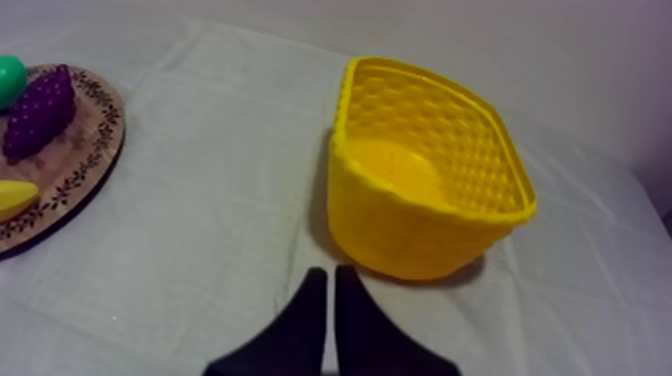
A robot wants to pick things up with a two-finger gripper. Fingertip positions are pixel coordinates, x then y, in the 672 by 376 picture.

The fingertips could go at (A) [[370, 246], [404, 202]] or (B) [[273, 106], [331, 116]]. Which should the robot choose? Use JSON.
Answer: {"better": "A", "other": "finger_hits_object"}

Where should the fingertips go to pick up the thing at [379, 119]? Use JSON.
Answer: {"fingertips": [[301, 137], [361, 145]]}

